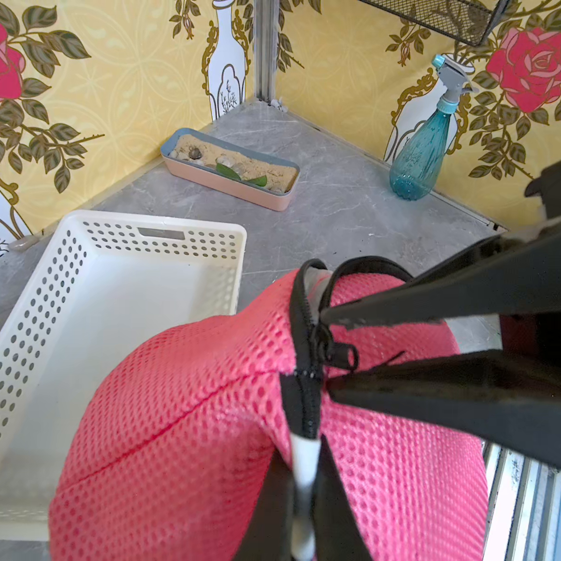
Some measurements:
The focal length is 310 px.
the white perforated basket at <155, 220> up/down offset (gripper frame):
Down 5.6 cm.
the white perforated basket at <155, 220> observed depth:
45.9 cm.
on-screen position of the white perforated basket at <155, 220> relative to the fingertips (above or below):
Above.
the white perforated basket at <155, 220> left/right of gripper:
Left.
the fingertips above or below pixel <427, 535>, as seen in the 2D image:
Above.
